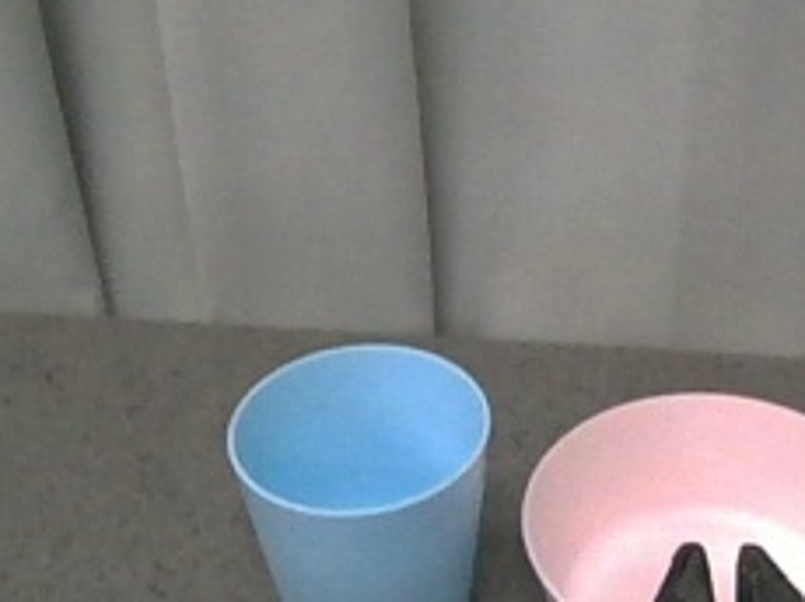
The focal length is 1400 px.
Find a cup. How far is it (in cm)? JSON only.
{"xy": [355, 446], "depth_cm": 44.9}
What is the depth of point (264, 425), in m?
0.424
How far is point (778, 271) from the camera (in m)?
0.564
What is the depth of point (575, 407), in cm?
55.4
